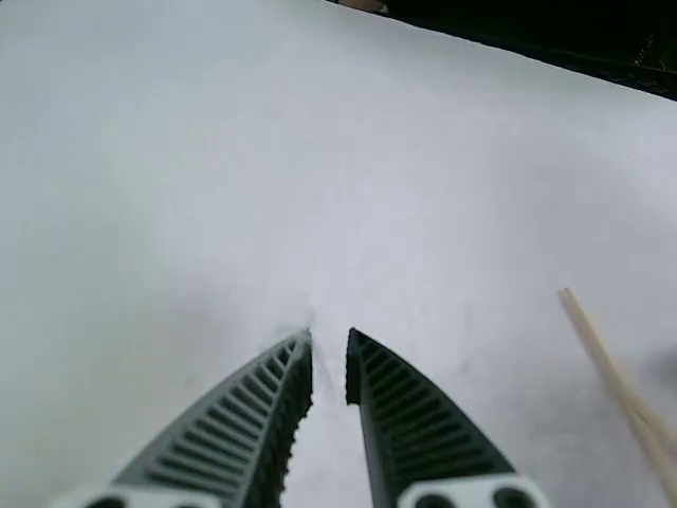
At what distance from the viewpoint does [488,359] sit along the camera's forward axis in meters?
0.24

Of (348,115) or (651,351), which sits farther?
(348,115)

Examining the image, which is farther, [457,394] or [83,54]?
[83,54]

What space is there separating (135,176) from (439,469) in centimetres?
24.9

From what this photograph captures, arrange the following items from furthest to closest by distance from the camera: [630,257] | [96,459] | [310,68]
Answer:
[310,68], [630,257], [96,459]

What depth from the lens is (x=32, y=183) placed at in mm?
271

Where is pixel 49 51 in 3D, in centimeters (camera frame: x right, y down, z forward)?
(-19.1, -13.5, 33.0)

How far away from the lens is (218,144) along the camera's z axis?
0.29m

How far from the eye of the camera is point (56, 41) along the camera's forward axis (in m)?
0.34

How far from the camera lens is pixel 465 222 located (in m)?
0.28

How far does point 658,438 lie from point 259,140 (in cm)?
26.0

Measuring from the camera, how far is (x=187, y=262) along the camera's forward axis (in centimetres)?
25.2

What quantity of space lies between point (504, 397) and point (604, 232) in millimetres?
120

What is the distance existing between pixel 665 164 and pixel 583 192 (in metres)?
0.07

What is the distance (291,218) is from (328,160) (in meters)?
0.05

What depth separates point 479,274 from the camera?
0.26 meters

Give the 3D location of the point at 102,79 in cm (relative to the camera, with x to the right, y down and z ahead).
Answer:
(-14.8, -11.0, 31.8)

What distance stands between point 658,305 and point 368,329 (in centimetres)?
15.6

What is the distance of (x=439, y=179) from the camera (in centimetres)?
29.0

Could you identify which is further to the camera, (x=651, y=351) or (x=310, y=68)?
(x=310, y=68)

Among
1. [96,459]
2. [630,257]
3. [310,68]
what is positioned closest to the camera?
[96,459]

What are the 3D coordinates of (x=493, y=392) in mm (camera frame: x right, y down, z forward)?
(79, 69, 230)

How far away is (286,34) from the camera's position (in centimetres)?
35.9
